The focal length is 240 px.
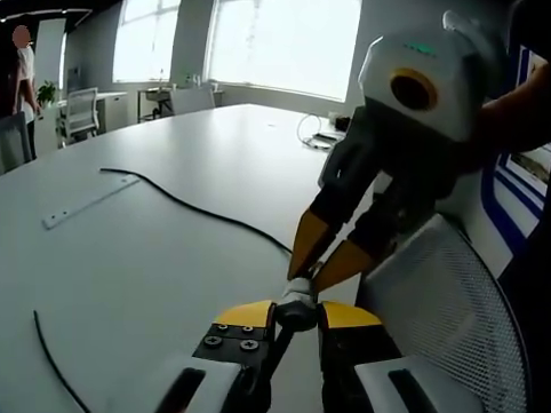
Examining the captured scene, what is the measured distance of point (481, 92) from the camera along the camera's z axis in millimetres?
85

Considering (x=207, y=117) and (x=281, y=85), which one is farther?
(x=281, y=85)

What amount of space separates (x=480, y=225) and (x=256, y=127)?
1.175 metres

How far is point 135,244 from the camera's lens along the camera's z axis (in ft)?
1.230

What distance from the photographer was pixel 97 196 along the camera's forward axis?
0.482 meters

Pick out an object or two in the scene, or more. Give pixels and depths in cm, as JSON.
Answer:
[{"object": "gland", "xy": [297, 303], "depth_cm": 10.9}]

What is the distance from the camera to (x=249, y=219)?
1.626ft

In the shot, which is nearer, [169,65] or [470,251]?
[470,251]

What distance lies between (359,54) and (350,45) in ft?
0.581

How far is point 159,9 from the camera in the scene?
2.462 metres

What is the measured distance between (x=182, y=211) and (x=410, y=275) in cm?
43.7

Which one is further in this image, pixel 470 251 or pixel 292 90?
pixel 292 90

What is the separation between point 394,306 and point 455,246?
0.362 ft

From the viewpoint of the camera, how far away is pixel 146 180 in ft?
1.908

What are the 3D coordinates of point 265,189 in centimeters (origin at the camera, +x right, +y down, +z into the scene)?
(-2.5, -4.4, 61.9)

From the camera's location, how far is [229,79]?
255.5cm

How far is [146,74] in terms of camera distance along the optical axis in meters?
3.009

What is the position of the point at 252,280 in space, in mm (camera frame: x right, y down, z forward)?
(-36, 112, 352)
